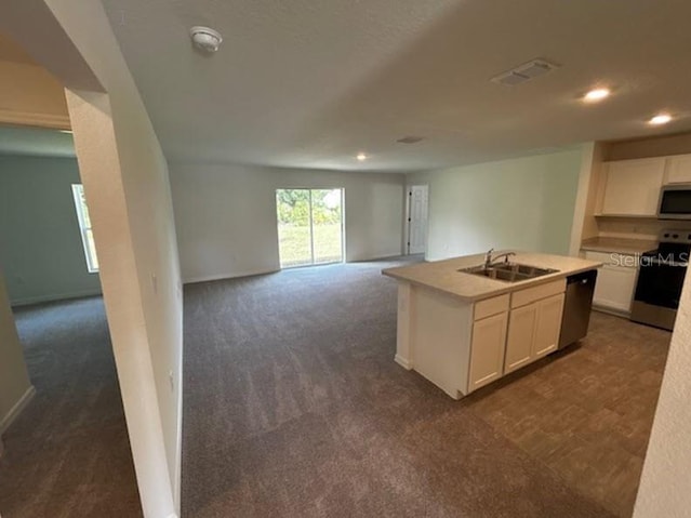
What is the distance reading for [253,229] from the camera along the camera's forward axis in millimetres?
6175

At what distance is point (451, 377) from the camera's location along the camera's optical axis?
2334 millimetres

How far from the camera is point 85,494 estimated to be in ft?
5.38

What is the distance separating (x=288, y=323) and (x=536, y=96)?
3.32 metres

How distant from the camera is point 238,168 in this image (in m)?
5.78

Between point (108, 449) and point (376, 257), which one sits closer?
point (108, 449)

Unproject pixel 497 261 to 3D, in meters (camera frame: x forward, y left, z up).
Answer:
(3.16, -1.61, -0.02)

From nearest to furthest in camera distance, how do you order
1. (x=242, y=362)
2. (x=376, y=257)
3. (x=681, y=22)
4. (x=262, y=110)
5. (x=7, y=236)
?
(x=681, y=22) < (x=262, y=110) < (x=242, y=362) < (x=7, y=236) < (x=376, y=257)

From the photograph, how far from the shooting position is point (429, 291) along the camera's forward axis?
244 centimetres

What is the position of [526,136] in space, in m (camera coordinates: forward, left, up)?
(3.45, -2.09, 1.41)

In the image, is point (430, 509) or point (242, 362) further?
point (242, 362)

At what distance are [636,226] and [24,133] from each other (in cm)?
726

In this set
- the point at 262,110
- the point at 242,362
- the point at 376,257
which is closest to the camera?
the point at 262,110

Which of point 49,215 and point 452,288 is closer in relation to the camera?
point 452,288

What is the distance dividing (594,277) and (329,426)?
112 inches

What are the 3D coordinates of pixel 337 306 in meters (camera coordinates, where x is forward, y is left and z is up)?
(4.36, 0.11, -0.70)

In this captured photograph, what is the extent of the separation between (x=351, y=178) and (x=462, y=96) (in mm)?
5083

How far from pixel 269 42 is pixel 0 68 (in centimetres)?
128

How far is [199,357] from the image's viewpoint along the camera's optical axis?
9.84 feet

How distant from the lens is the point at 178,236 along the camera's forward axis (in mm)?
5474

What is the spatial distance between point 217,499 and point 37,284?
538 cm

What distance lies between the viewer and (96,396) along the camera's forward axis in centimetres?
246

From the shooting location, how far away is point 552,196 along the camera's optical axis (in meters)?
4.86
